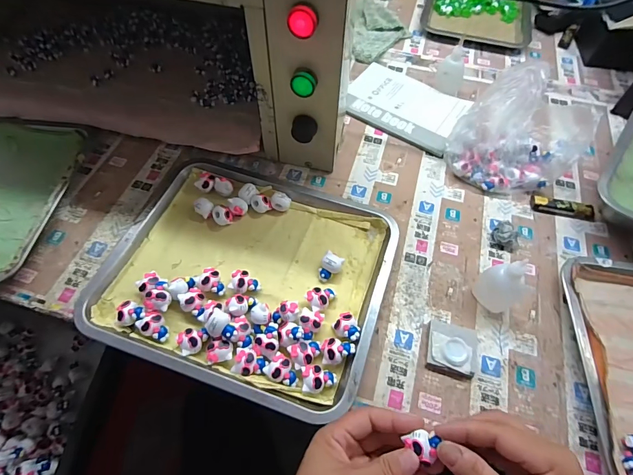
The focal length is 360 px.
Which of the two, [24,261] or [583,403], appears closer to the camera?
[583,403]

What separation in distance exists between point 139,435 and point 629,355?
76.7cm

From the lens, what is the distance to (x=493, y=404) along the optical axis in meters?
0.37

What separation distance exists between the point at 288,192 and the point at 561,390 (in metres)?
0.38

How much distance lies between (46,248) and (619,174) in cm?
76.8

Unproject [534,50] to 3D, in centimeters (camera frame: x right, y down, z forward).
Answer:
(41.2, -35.2, 68.4)

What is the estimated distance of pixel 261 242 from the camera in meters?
0.45

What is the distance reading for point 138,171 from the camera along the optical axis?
0.51 meters

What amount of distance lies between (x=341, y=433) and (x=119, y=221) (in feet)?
1.20

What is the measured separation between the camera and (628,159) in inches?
20.51

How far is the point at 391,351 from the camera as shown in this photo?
0.39 metres

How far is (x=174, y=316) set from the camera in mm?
393

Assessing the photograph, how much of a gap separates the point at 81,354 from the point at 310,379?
46.3 cm

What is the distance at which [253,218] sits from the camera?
47.0cm

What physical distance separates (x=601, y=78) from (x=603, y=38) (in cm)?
6.5

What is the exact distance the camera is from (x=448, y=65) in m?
0.58

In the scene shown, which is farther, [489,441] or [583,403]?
[583,403]

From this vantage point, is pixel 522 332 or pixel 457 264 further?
pixel 457 264

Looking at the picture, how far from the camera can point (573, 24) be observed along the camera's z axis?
2.301 feet

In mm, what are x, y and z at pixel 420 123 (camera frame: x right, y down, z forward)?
(163, -178, 568)

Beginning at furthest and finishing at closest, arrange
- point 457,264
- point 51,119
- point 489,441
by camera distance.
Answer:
point 51,119
point 457,264
point 489,441

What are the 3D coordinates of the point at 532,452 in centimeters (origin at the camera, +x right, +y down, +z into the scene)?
(14.8, 14.7, 24.7)

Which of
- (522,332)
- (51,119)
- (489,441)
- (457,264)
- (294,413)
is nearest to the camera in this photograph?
(489,441)
